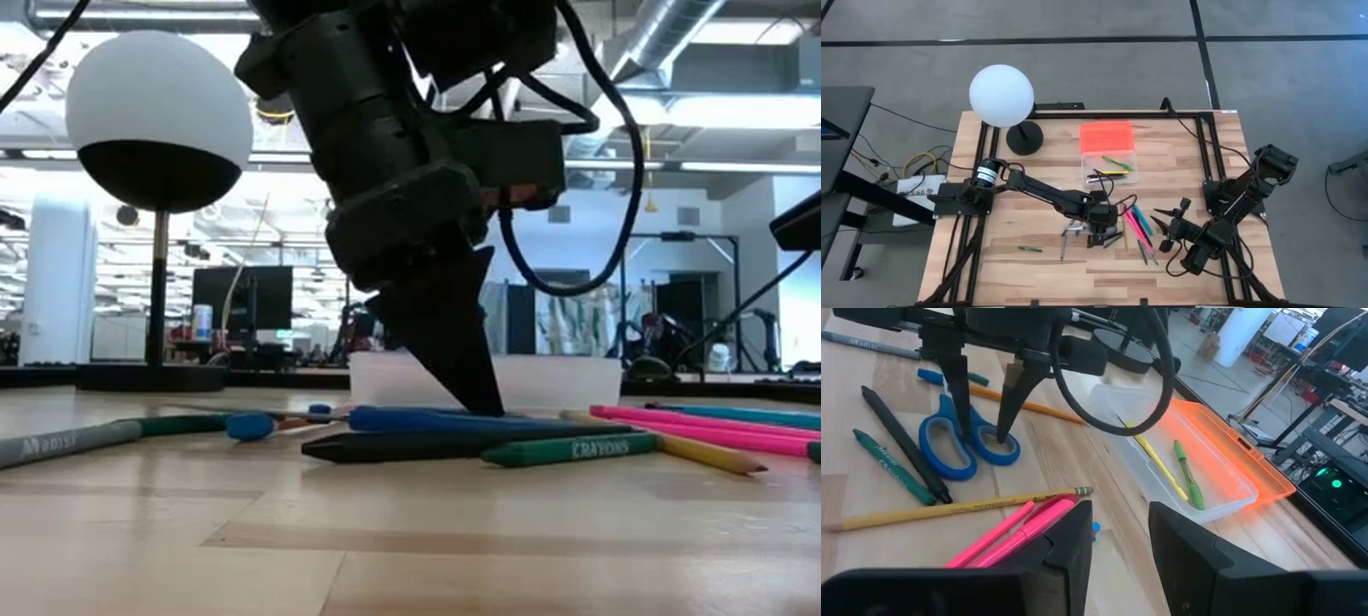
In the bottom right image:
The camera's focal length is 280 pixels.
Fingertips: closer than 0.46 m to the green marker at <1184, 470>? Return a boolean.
true
